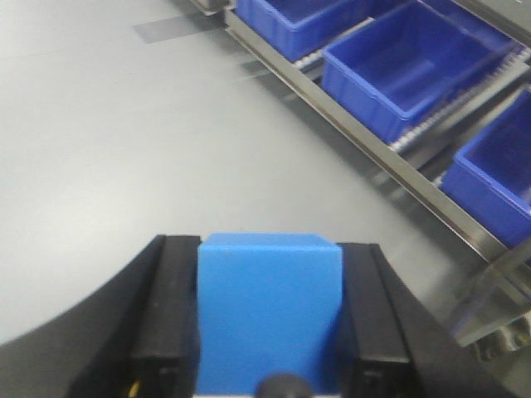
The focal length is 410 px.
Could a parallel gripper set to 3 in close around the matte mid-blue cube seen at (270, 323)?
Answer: Yes
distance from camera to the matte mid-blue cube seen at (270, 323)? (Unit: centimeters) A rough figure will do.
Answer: 11 cm
